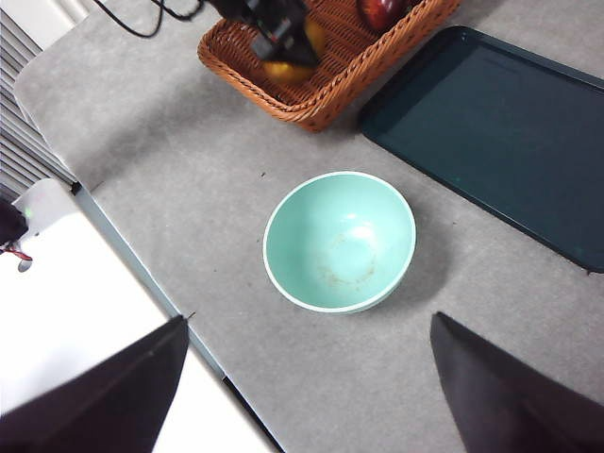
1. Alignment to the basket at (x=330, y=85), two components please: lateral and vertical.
1.9 cm to the right, then 5.0 cm up
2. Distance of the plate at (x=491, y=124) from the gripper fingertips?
34.2 cm
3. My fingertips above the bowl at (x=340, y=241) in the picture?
no
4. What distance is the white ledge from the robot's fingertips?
38.1 cm
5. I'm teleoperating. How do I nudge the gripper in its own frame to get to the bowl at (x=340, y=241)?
2.7 cm to the right, then 8.1 cm down, then 25.0 cm forward
